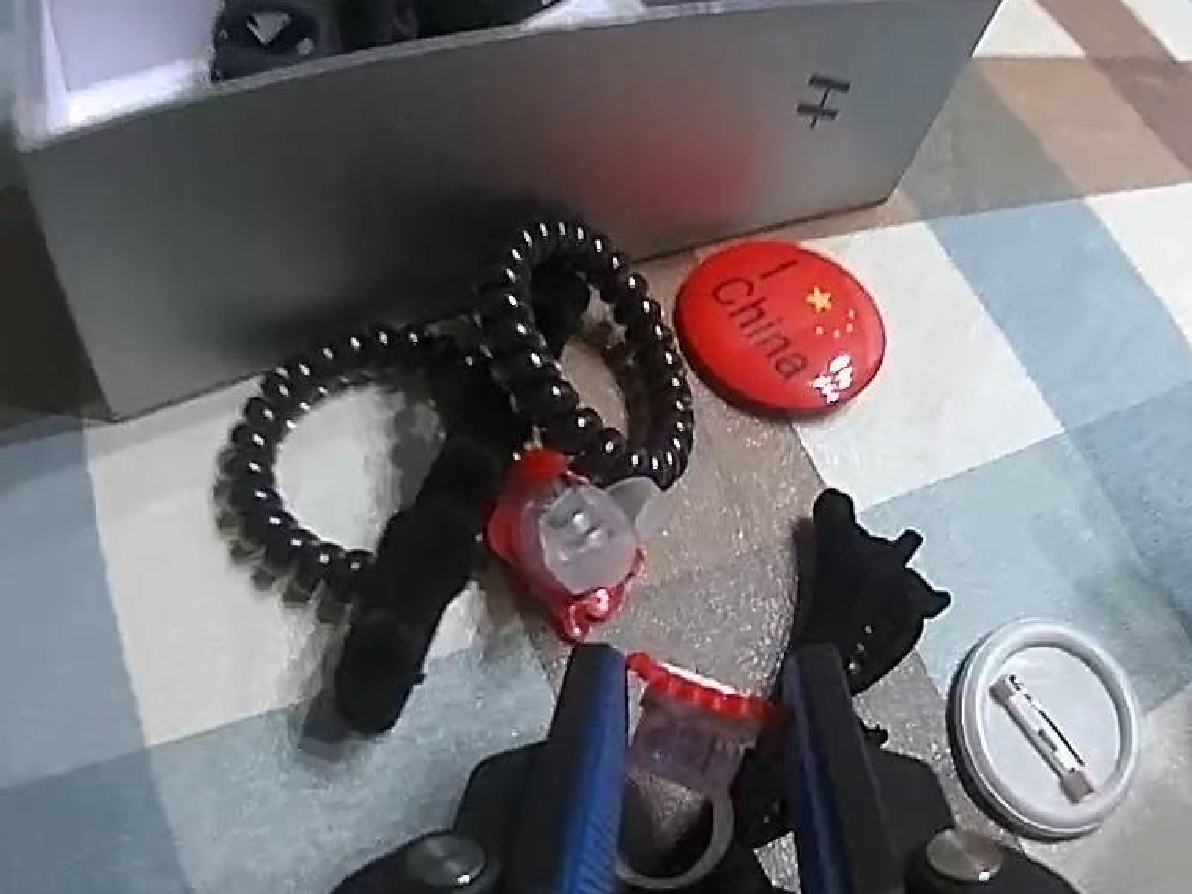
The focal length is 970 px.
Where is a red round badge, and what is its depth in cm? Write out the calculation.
Pixel: (775, 320)
Edges: (678, 292), (881, 360)
Apparent size = √((881 - 678)² + (360 - 292)²) = 214 px
Real size ≈ 4.3 cm
Depth = focal length × real size / apparent size = 970 × 4.3 / 214 = 19.5 cm
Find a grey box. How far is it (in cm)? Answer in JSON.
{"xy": [766, 49], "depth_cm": 15.9}
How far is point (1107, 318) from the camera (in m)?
0.234
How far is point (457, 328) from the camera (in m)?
0.178
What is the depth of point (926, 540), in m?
0.183
